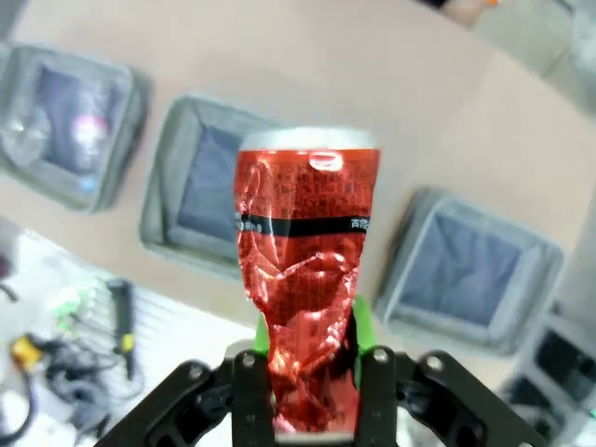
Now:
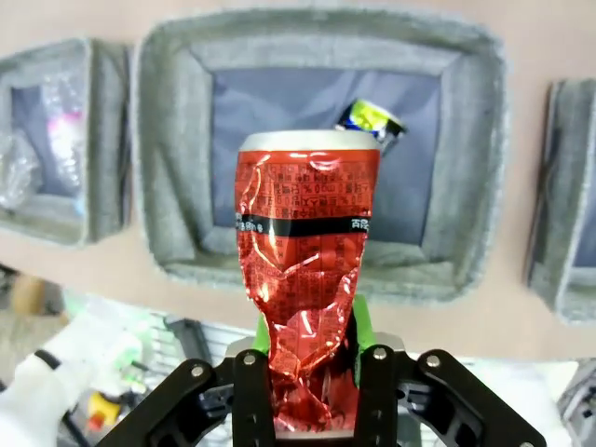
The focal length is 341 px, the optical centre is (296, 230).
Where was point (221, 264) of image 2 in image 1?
[180, 250]
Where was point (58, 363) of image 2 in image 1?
[17, 298]
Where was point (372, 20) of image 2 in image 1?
hidden
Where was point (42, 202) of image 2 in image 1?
[45, 167]
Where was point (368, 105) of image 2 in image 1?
hidden
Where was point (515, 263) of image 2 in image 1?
[365, 295]
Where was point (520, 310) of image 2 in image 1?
hidden
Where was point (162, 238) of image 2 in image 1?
[146, 225]
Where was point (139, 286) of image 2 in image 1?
[107, 252]
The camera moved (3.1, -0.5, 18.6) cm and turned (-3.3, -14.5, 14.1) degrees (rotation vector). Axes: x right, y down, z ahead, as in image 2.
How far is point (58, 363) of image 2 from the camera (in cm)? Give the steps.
Match in image 1: (17, 298)
Lens distortion: too large to triangulate
Depth by eye ~ 43.1 cm
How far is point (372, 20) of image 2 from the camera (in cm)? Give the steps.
Match in image 1: hidden, so can't triangulate
Depth by eye ~ 21.1 cm
